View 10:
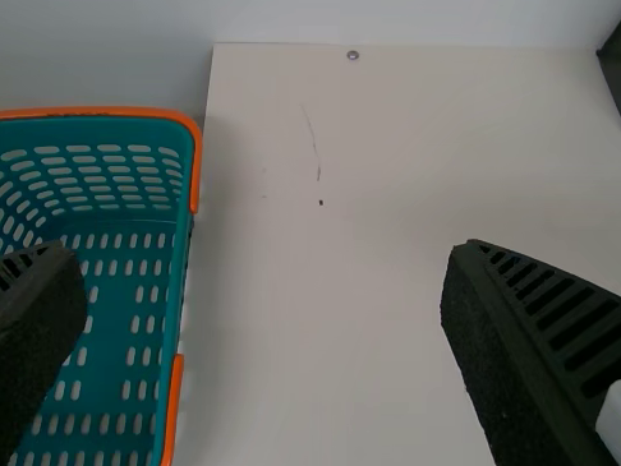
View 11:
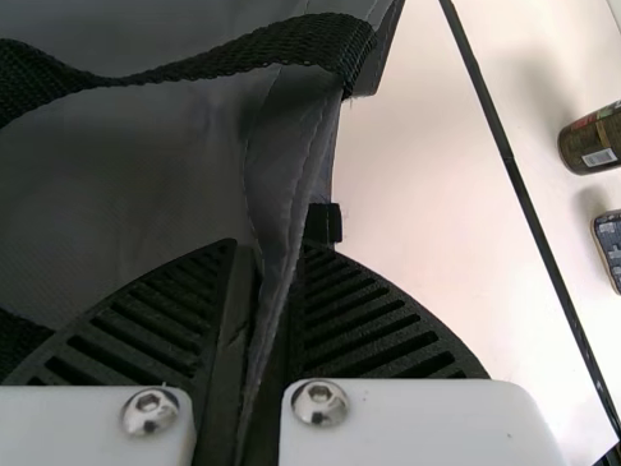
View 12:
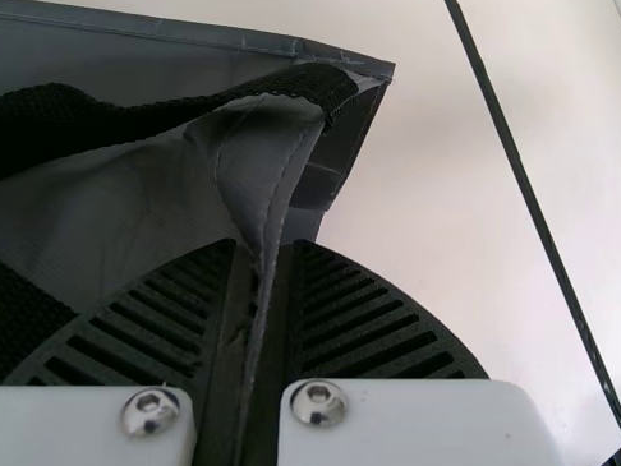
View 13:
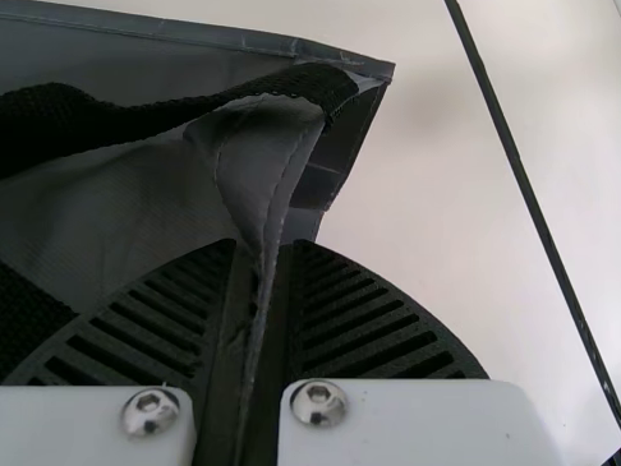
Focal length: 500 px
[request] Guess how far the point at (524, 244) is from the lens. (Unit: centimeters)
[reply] 49.1 cm
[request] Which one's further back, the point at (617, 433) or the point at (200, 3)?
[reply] the point at (617, 433)
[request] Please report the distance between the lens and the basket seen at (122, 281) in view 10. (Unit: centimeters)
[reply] 60.1 cm
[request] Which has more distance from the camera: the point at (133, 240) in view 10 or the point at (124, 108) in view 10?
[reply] the point at (133, 240) in view 10
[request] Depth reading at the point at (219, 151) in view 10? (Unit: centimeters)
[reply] 53.3 cm
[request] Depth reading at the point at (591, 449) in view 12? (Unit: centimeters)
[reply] 48.4 cm
